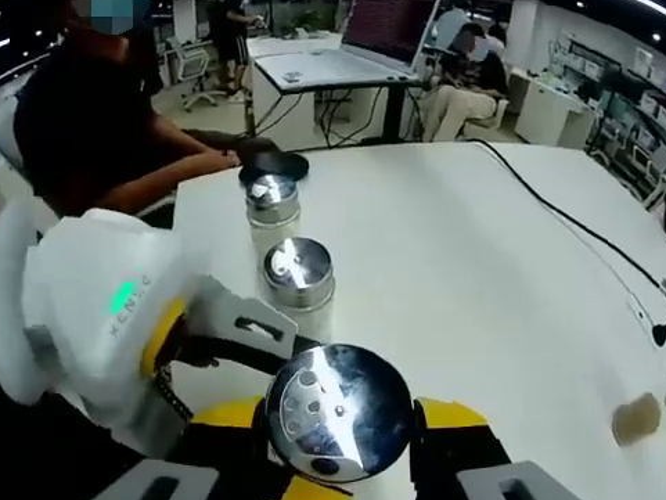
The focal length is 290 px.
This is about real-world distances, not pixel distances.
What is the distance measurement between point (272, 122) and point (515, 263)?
189.0 centimetres

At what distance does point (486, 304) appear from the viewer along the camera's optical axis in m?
0.266

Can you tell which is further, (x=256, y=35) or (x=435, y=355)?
(x=256, y=35)

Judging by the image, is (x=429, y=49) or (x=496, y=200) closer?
(x=496, y=200)

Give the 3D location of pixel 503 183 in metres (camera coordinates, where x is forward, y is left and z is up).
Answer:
(0.441, -0.298, 0.122)

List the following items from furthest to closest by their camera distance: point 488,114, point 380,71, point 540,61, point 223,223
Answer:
point 540,61
point 488,114
point 380,71
point 223,223

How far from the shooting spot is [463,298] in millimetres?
271

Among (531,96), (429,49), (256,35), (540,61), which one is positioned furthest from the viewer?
(540,61)

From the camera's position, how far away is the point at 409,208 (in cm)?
36.9

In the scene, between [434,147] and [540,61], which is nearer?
[434,147]

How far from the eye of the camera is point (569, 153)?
65.1 centimetres

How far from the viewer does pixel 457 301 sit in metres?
0.268

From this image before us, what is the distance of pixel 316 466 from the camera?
79mm

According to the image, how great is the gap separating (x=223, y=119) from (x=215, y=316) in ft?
9.665

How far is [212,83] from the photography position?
3.094 meters

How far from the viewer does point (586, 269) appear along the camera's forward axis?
30.6 cm

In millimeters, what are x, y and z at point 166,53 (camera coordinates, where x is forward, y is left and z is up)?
(3388, 2722, 3292)

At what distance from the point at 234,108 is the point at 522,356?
3301mm

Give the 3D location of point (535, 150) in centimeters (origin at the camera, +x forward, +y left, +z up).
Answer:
(59.4, -52.3, 27.1)

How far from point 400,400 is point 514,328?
21.6 cm

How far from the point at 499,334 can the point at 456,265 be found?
9.2cm

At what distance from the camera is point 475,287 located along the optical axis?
28.1 centimetres

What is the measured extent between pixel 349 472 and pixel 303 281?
11.1 cm
